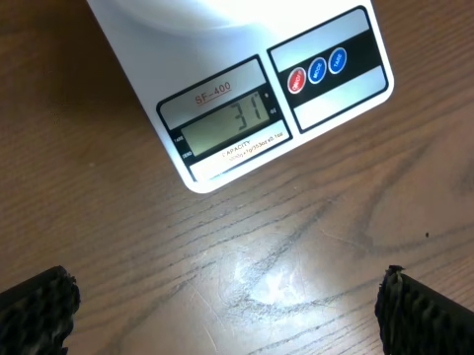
1. Forward distance along the tool axis, fingertips to the display? Use inches. Answer in JSON.
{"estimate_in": 5}
2. Is the white digital scale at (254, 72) positioned to the left or right of the gripper in this frame? Answer in JSON.
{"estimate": "right"}
3. Along the approach vector, what's the offset from the TCP to the white digital scale? Use inches. Answer in JSON.
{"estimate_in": 5}
